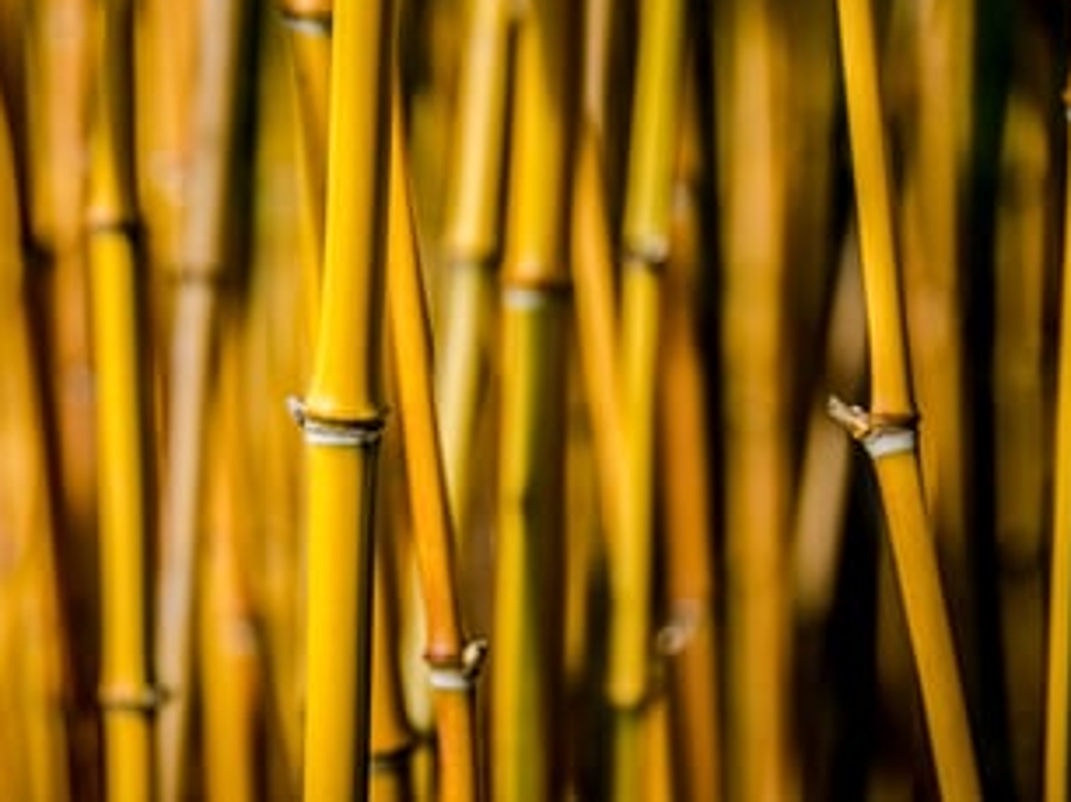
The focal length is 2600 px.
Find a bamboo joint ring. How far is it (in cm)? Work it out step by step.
Position in the image: (337, 429)
Endpoints: (292, 418), (379, 436)
Span in pixels = √((379 - 292)² + (436 - 418)²) = 89 px
Physical span ≈ 2.8 cm
Distance = focal length · physical span / span in pixels = 2600 · 2.8 / 89 = 81.8 cm
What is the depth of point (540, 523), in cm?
102.3
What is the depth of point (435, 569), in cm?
88.6
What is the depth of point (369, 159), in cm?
78.2
